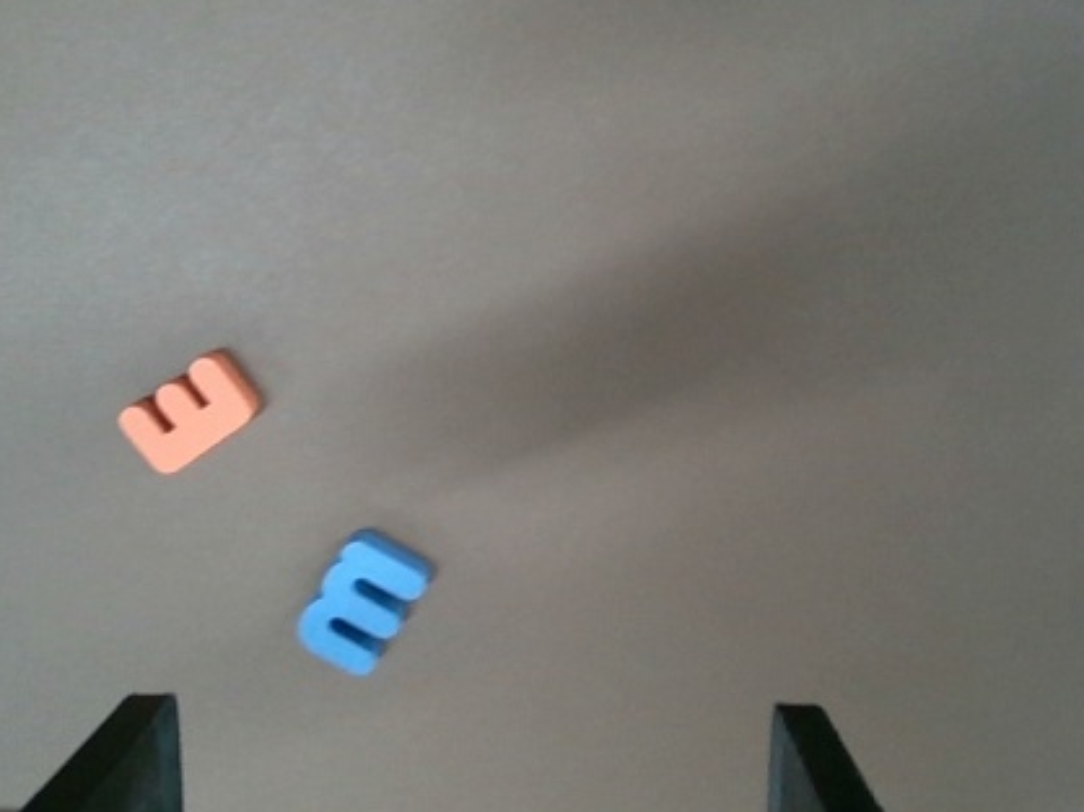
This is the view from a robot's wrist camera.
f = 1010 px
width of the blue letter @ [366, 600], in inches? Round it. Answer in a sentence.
In reality, the blue letter @ [366, 600] is 1 inch wide.
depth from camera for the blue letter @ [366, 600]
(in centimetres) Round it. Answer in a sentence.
The blue letter @ [366, 600] sits 27 centimetres from the camera.
